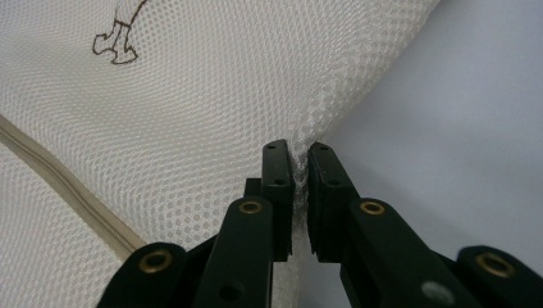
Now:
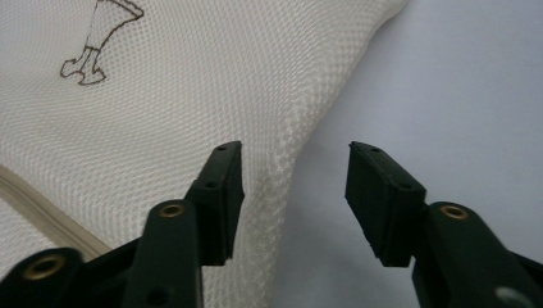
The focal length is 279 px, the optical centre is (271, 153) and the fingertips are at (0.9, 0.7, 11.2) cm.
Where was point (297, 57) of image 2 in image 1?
[338, 33]
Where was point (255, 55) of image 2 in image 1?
[293, 33]
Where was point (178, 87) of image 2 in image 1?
[210, 69]
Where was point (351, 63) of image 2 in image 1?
[401, 42]
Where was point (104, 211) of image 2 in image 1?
[132, 198]
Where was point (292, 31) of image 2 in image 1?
[336, 2]
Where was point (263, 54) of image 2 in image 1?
[301, 32]
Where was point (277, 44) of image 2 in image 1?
[318, 19]
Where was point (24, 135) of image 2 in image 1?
[62, 115]
